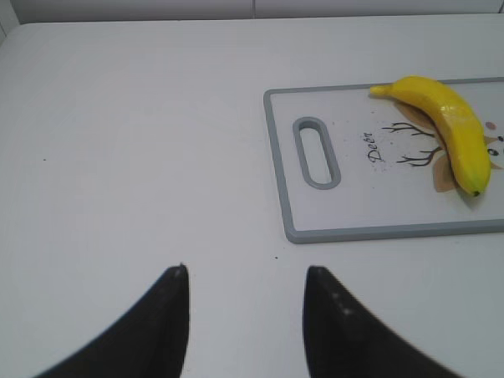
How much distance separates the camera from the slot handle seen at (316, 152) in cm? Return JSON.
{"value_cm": 46.3}

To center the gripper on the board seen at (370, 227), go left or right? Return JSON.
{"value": "right"}

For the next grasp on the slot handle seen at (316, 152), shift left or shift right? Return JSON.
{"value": "right"}

